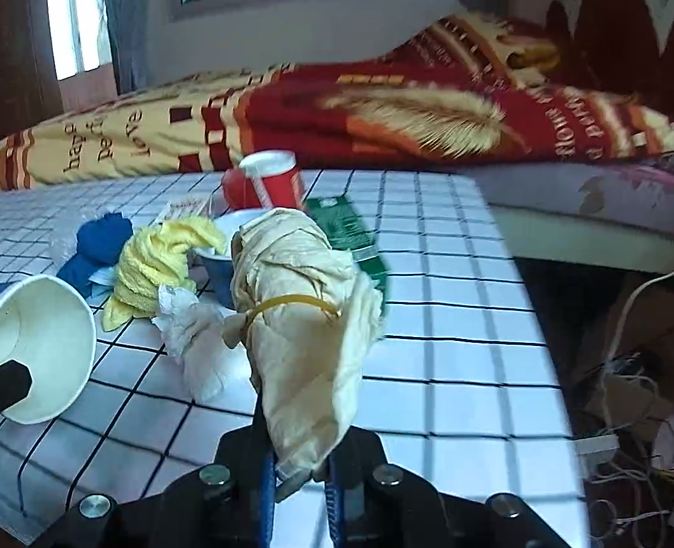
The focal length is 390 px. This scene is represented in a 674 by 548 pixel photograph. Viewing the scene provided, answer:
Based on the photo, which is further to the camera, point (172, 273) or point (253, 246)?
point (172, 273)

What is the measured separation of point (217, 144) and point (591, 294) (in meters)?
0.973

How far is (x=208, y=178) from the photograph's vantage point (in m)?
0.569

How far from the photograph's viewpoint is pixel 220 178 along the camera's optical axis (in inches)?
22.33

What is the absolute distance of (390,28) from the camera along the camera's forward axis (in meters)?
1.689

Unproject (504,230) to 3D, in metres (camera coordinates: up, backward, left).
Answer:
(0.081, -0.663, -0.306)

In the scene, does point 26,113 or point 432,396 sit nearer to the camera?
point 432,396

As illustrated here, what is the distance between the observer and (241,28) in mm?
1761

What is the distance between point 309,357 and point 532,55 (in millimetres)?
1432

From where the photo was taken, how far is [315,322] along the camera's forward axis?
115mm

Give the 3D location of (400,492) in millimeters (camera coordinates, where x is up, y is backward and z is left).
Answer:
(-46, -73, -14)

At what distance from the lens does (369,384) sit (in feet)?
0.735

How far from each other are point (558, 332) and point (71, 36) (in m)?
3.406

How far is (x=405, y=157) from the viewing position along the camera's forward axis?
1.892 ft

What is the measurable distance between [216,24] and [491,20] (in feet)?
4.618

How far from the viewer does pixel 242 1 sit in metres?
1.690

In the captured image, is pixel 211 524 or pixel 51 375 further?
pixel 51 375

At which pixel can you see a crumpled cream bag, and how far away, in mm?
[304, 317], 116 mm
